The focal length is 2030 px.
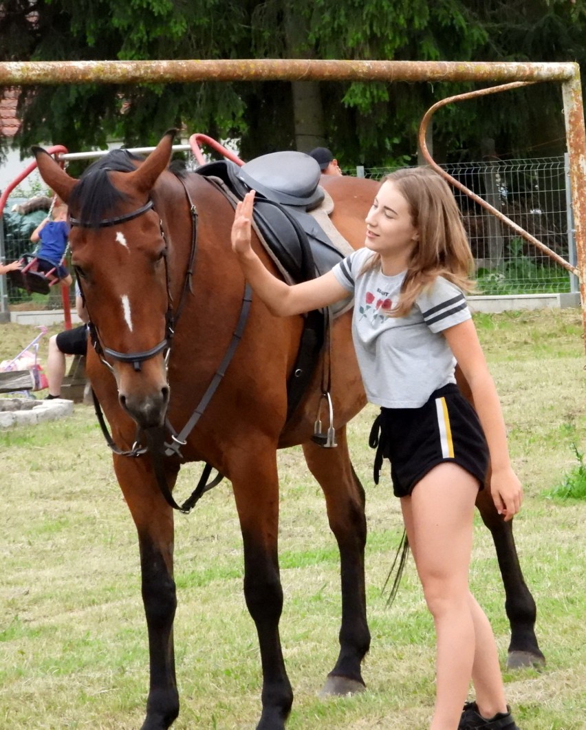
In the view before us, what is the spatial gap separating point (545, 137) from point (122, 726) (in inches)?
1090

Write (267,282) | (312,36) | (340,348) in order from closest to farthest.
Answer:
1. (267,282)
2. (340,348)
3. (312,36)

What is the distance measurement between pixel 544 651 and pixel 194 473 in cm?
740

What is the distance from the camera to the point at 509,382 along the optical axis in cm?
2010

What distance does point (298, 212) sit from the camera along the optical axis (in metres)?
7.99

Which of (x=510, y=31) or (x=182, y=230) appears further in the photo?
(x=510, y=31)

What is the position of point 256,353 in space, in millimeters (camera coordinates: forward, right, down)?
(6495, -118, -37)

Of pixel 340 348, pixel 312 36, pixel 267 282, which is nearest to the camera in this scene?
pixel 267 282

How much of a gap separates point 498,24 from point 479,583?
21284 mm

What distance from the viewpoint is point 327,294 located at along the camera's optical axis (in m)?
6.06

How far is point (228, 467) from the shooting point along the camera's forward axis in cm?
653

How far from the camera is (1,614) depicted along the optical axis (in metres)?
9.93

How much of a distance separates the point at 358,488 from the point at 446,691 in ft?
11.4

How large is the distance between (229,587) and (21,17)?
22067 mm

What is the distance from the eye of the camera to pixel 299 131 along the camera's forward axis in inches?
1227

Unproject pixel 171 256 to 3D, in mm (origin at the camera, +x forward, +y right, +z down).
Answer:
(5989, -359, -321)

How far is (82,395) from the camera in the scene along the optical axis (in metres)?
21.2

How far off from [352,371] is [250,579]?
144 cm

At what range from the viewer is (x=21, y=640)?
9117mm

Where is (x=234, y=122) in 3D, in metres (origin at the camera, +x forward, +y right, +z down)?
(28.88, -0.83, -3.45)

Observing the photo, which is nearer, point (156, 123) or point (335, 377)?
point (335, 377)

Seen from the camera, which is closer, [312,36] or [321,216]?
[321,216]

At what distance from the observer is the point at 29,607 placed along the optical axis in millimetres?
10094
